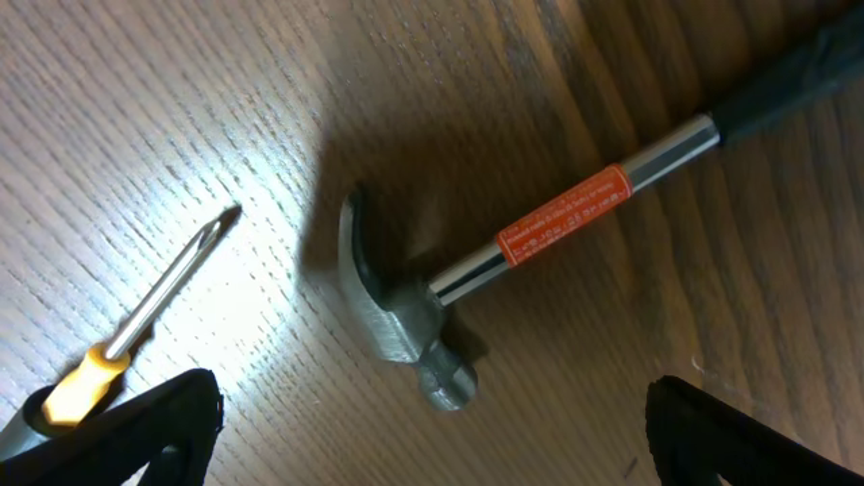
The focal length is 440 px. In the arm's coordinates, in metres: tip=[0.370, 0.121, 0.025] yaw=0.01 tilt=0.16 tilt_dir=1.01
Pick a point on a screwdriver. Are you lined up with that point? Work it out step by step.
Screwdriver: pixel (78, 390)
Spot straight below the gripper: (424, 345)
Error right in the picture ≈ -0.093 m
Error up in the picture ≈ -0.014 m
Picture right, in the arm's axes = (cos(yaw), sin(yaw)) = (cos(0.01), sin(0.01)) = (1.000, 0.010)
Picture up, in the arm's axes = (-sin(yaw), cos(yaw)) = (-0.010, 1.000)
Move = error right × picture right + error up × picture up = -0.093 × (1.000, 0.010) + (-0.014) × (-0.010, 1.000) = (-0.093, -0.015) m
Target = tip + move = (0.370, 0.121) + (-0.093, -0.015) = (0.277, 0.106) m
Length of the move = √((-0.093)² + (-0.015)²) = 0.094 m
Lined up (within 0.02 m)? 0.094 ≥ 0.02, so no
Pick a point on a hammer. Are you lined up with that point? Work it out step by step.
Hammer: pixel (397, 308)
Spot straight below the gripper: (424, 345)
Error right in the picture ≈ -0.007 m
Error up in the picture ≈ 0.011 m
Picture right, in the arm's axes = (cos(yaw), sin(yaw)) = (cos(0.01), sin(0.01)) = (1.000, 0.010)
Picture up, in the arm's axes = (-sin(yaw), cos(yaw)) = (-0.010, 1.000)
Move = error right × picture right + error up × picture up = -0.007 × (1.000, 0.010) + 0.011 × (-0.010, 1.000) = (-0.007, 0.011) m
Target = tip + move = (0.370, 0.121) + (-0.007, 0.011) = (0.363, 0.132) m
Length of the move = √((-0.007)² + 0.011²) = 0.013 m
Lined up (within 0.02 m)? 0.013 < 0.02, so yes
